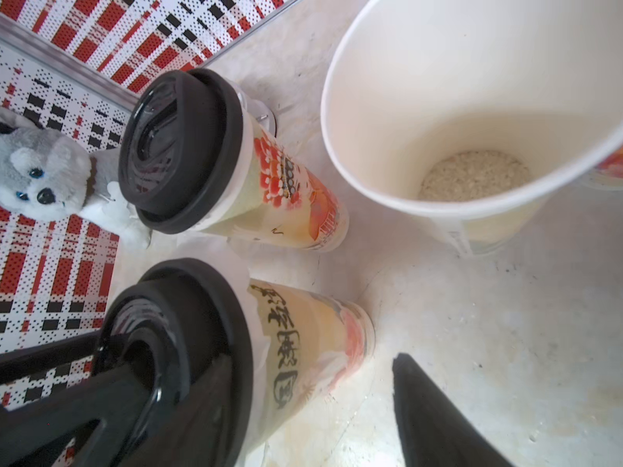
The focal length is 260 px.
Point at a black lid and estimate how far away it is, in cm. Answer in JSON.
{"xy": [185, 127], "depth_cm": 11.4}
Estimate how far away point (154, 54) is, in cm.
55.7
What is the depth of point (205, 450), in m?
0.073
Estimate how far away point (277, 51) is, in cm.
37.0
